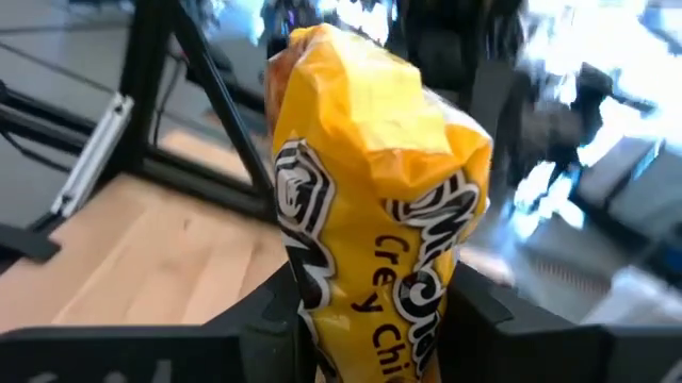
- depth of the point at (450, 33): 0.195 metres
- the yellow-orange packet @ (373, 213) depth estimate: 0.064 metres
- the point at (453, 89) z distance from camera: 0.193 metres
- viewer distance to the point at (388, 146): 0.061 metres
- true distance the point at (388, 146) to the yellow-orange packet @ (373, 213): 0.012 metres
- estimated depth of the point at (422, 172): 0.061 metres
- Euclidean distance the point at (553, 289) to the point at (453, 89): 3.330 metres
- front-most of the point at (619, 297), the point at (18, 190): the point at (18, 190)
